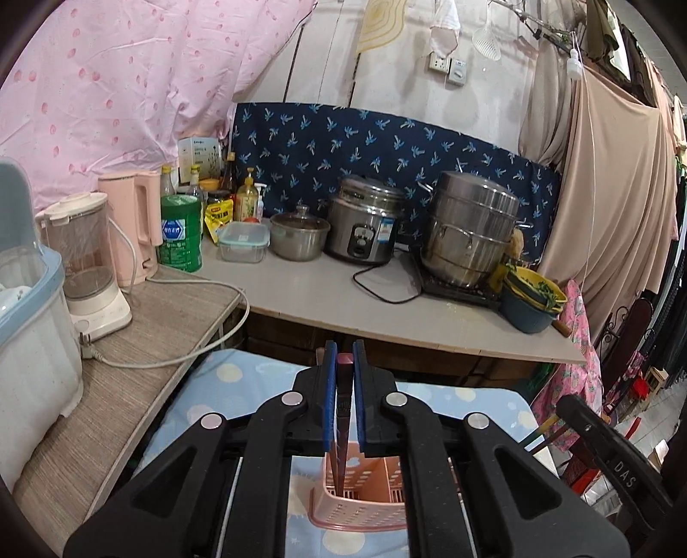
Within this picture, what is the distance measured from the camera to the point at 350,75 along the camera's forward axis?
884 millimetres

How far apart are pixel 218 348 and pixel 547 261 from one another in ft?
3.989

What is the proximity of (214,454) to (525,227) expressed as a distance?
119.6 centimetres

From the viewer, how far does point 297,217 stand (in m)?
0.774

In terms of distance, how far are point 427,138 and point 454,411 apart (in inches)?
36.14

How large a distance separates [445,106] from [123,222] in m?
1.203

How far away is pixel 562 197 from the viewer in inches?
31.13

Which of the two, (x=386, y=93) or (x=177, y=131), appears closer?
(x=177, y=131)

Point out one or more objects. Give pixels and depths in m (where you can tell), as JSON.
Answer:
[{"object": "dark red chopstick", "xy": [344, 412], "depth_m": 0.110}, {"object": "rice cooker", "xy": [365, 223], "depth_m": 0.773}, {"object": "steel steamer pot", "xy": [472, 228], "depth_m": 0.659}, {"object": "green can", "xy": [180, 232], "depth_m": 0.532}, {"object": "pink perforated utensil holder", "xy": [365, 502], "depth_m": 0.152}, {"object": "plastic bin", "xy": [30, 335]}]

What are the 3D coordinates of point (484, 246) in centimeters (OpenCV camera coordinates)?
(39.7, -9.1, 67.1)

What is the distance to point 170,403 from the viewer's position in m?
0.321

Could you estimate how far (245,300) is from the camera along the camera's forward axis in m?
0.508

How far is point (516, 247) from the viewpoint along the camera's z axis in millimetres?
788

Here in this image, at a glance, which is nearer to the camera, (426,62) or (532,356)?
(532,356)

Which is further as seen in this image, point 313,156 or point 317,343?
point 313,156

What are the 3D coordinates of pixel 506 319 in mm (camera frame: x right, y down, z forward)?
(518, 131, 722)

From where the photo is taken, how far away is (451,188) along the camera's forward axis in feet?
2.216

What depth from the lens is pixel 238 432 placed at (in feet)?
0.209
